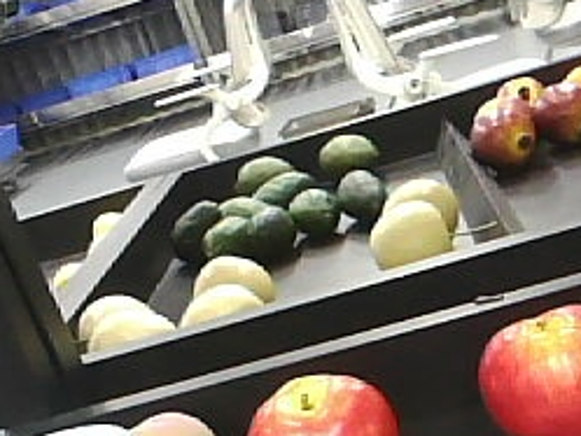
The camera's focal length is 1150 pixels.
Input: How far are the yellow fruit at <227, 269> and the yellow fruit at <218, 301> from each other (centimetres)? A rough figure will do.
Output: 9 cm
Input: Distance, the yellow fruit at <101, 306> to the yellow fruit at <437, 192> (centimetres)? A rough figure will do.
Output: 34 cm
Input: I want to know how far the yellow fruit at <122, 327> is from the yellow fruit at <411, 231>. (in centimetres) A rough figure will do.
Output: 27 cm
